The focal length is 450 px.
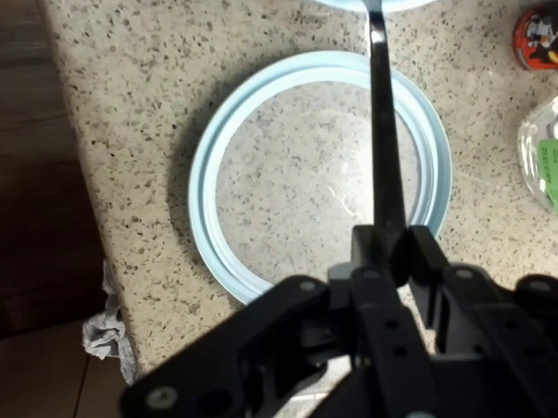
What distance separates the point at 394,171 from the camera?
6.60 inches

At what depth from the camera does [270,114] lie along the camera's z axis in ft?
0.97

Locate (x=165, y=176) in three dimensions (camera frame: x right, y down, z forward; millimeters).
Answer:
(-71, -21, 293)

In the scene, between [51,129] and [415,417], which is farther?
[51,129]

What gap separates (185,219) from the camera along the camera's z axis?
0.996 ft

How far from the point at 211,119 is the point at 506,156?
0.23 m

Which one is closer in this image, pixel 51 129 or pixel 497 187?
pixel 497 187

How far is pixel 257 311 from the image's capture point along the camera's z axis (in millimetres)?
111

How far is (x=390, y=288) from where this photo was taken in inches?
4.73

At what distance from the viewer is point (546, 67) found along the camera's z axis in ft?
1.01

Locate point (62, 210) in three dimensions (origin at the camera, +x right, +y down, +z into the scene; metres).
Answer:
(-0.508, 0.005, 1.118)

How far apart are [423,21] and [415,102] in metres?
0.05

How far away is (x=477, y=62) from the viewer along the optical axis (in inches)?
12.71

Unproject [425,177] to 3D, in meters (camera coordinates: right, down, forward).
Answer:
(0.110, -0.024, 0.333)

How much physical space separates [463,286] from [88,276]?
1.18m

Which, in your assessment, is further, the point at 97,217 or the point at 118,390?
the point at 118,390

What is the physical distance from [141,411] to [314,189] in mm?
247

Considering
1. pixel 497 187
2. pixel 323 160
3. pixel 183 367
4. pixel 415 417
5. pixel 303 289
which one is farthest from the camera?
pixel 497 187

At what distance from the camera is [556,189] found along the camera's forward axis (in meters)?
0.33

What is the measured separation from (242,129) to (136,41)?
0.08 metres

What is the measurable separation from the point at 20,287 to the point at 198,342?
1210mm

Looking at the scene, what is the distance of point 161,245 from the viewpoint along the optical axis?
12.01 inches

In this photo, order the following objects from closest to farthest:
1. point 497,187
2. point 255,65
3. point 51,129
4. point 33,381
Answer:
point 255,65
point 497,187
point 33,381
point 51,129
